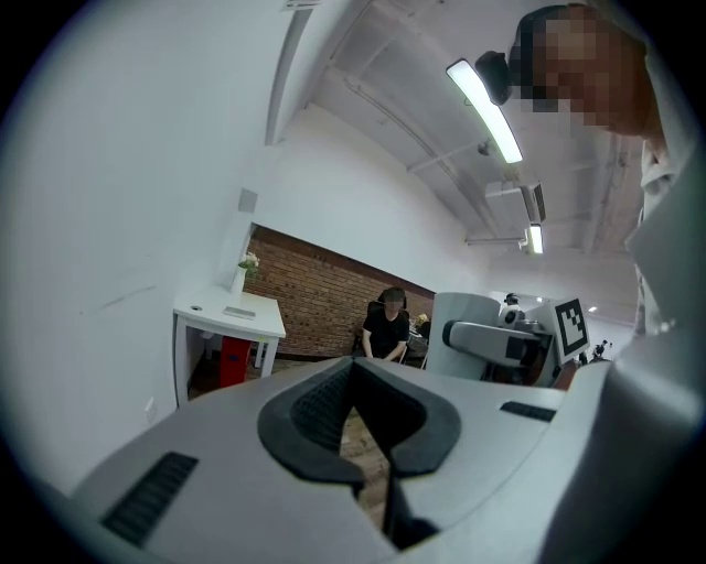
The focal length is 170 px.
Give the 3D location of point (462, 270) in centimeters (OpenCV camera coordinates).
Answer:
(231.7, -22.4, 314.3)

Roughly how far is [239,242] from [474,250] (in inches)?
172.62

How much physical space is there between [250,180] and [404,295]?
1.73 meters

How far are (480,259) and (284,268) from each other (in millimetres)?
4374

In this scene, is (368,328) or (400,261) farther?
(400,261)

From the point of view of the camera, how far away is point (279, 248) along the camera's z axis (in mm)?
1622

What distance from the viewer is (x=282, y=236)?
1.62 metres

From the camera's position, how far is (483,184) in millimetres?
2004

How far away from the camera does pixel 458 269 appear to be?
3.03m

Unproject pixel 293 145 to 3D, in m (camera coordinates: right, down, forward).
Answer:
(-0.599, -1.378, 1.366)

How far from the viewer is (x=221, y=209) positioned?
88.5 centimetres

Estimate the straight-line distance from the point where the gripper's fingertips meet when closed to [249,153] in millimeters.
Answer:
1471

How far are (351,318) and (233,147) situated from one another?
6.684 ft

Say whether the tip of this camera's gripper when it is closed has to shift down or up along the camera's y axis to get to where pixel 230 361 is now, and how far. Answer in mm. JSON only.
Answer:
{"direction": "down", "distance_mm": 465}

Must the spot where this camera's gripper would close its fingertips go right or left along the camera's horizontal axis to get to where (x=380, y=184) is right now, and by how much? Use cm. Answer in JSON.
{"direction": "right", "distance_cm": 33.4}

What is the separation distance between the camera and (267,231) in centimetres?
153.8

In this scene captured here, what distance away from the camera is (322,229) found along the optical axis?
166.9 centimetres

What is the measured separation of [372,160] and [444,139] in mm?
976

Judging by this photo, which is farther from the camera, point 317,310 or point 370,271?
point 370,271

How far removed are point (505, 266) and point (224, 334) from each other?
547.6 cm

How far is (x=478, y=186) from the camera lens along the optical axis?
2.10m

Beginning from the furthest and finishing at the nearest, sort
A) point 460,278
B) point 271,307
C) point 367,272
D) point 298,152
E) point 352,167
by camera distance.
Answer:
1. point 460,278
2. point 367,272
3. point 352,167
4. point 298,152
5. point 271,307

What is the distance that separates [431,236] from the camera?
2.50m

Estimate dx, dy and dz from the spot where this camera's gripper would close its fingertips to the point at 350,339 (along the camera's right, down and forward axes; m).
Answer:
(-0.045, 0.747, 2.072)

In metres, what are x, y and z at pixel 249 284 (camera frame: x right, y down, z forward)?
(-1.042, 0.038, 1.528)

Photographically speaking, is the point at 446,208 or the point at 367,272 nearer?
the point at 367,272

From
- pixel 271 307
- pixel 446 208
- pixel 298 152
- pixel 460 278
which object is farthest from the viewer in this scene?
pixel 460 278
